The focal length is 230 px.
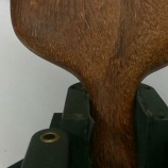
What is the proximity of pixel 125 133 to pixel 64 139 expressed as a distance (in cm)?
2.1

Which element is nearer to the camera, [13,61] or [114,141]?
[114,141]

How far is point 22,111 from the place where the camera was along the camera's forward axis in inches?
8.10

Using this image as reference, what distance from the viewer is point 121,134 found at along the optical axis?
0.075 metres

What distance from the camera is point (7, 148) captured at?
192 mm

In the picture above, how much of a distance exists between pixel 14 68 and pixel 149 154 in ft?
0.594

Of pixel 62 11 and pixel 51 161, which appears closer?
pixel 51 161

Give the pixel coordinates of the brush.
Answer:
(104, 23)

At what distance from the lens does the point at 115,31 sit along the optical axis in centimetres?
7.8

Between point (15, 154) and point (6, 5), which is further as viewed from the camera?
point (6, 5)

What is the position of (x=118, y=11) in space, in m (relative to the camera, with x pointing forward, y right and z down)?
(0.078, 0.012, -0.025)

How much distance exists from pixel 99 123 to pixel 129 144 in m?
0.012

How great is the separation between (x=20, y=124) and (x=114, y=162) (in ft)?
0.470

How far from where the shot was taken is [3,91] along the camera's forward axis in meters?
0.214

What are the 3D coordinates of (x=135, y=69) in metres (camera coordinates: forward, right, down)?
(0.077, 0.017, -0.005)

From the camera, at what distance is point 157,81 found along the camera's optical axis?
21.3 cm

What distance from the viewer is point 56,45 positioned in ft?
0.282

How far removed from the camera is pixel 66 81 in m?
0.217
